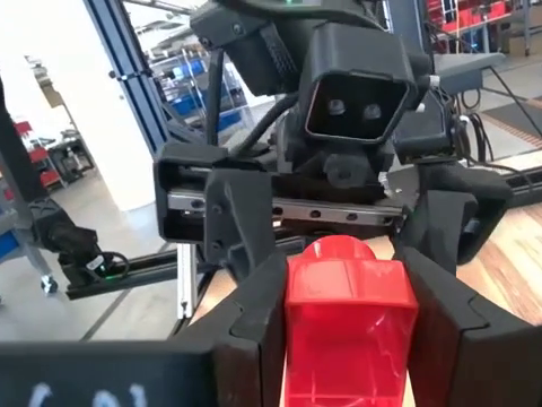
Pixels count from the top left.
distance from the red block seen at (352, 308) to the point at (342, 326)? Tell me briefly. The distance is about 0.5 centimetres.
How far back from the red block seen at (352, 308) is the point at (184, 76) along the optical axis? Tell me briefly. That's about 486.6 centimetres.
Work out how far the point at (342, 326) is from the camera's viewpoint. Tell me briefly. Around 7.9 centimetres.
